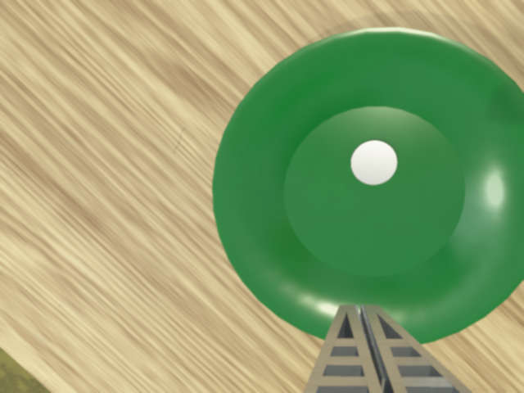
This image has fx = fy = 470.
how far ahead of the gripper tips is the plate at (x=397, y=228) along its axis 10.3cm.
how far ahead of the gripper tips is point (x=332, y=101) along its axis 11.3cm.
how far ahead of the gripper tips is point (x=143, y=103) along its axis 13.5cm.
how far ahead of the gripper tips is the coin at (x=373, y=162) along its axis 10.8cm.
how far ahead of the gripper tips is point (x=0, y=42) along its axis 15.1cm.
